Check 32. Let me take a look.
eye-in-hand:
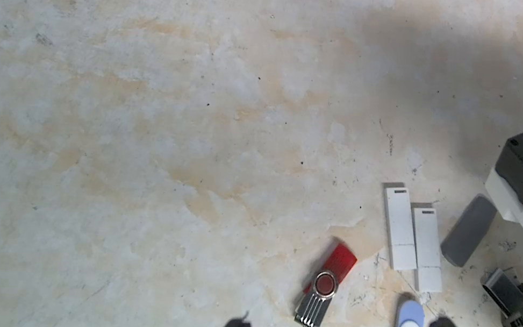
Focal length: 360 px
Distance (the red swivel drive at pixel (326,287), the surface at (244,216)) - 7.4 centimeters
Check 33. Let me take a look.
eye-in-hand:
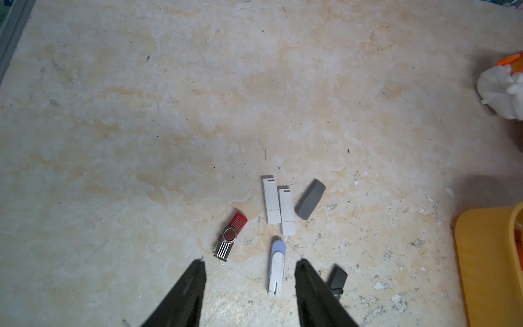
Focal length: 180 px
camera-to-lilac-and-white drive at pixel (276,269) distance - 22.0 centimeters
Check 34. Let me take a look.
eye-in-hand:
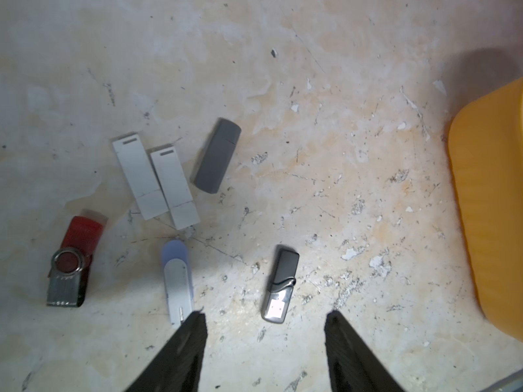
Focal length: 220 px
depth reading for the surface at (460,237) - 21.5 centimeters
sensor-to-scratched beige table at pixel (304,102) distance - 19.2 centimeters
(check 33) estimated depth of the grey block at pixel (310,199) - 24.5 centimeters
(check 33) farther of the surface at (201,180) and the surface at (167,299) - the surface at (201,180)
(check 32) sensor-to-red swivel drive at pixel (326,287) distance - 24.6 centimeters
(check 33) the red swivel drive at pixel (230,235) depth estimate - 21.9 centimeters
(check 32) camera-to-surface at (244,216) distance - 27.1 centimeters
